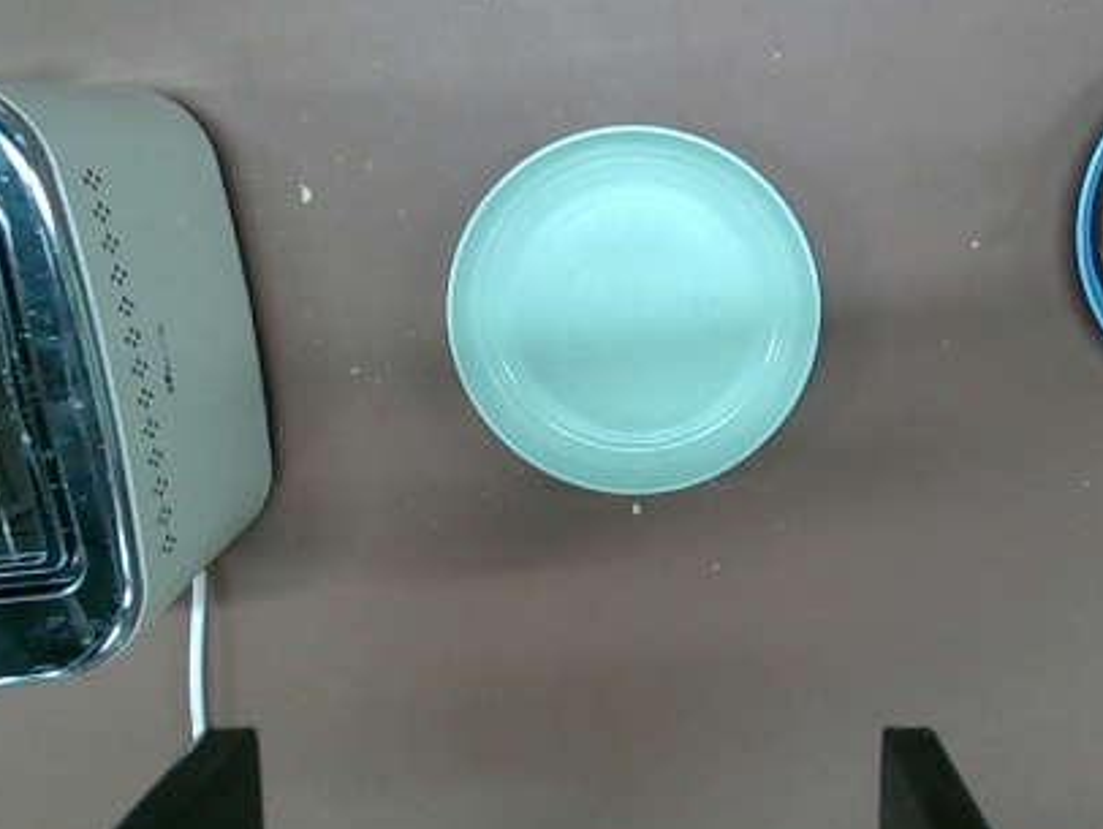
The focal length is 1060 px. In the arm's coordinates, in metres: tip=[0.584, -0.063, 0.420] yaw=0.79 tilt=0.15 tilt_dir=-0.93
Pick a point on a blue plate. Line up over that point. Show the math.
Blue plate: at (637, 286)
Going straight down, the gripper lands at: (639, 284)
Gap right in the picture ≈ -0.001 m
Gap up in the picture ≈ -0.001 m
Picture right, in the arm's axes = (cos(yaw), sin(yaw)) = (cos(0.79), sin(0.79)) = (0.704, 0.710)
Picture up, in the arm's axes = (-sin(yaw), cos(yaw)) = (-0.710, 0.704)
Move = gap right × picture right + gap up × picture up = -0.001 × (0.704, 0.710) + (-0.001) × (-0.710, 0.704) = (0.000, -0.001) m
New position = tip + move = (0.584, -0.063) + (0.000, -0.001) = (0.584, -0.064) m
Distance to move = √(0.000² + (-0.001)²) = 0.001 m
Lined up before the move (within 0.02 m)? 0.001 < 0.02, so yes
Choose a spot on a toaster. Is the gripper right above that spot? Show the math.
Toaster: at (31, 232)
Going straight down, the gripper lands at: (639, 284)
Gap right in the picture ≈ -0.227 m
Gap up in the picture ≈ 0.054 m
Picture right, in the arm's axes = (cos(yaw), sin(yaw)) = (cos(0.79), sin(0.79)) = (0.704, 0.710)
Picture up, in the arm's axes = (-sin(yaw), cos(yaw)) = (-0.710, 0.704)
Move = gap right × picture right + gap up × picture up = -0.227 × (0.704, 0.710) + 0.054 × (-0.710, 0.704) = (-0.198, -0.123) m
New position = tip + move = (0.584, -0.063) + (-0.198, -0.123) = (0.386, -0.186) m
Distance to move = √((-0.198)² + (-0.123)²) = 0.233 m
Lined up (within 0.02 m)? 0.233 ≥ 0.02, so no
